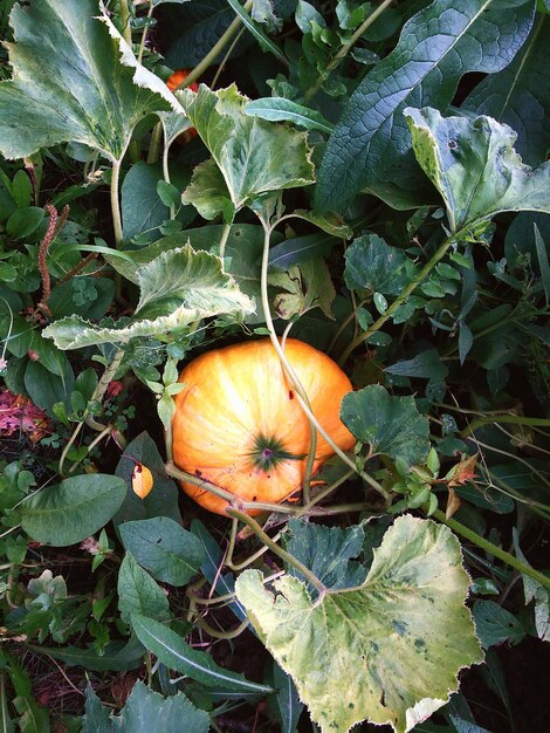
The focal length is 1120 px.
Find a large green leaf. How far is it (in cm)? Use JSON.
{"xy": [162, 300], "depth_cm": 129.0}
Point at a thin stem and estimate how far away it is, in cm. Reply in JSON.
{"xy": [398, 300], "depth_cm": 138.3}
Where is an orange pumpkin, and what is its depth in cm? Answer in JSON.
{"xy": [254, 420], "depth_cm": 144.4}
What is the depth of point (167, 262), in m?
1.259
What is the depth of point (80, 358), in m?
1.535
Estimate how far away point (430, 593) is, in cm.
130.6
